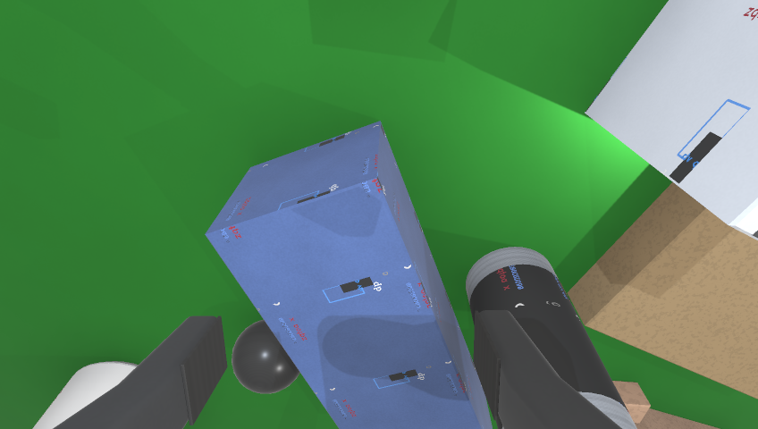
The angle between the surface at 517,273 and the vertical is 0°.
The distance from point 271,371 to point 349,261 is 10.1cm.
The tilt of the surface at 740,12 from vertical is 0°.
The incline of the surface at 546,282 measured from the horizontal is 90°.
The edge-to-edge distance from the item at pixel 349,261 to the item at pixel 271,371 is 1.8cm.
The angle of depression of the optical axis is 59°.
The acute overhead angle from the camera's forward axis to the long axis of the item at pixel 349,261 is 23°.
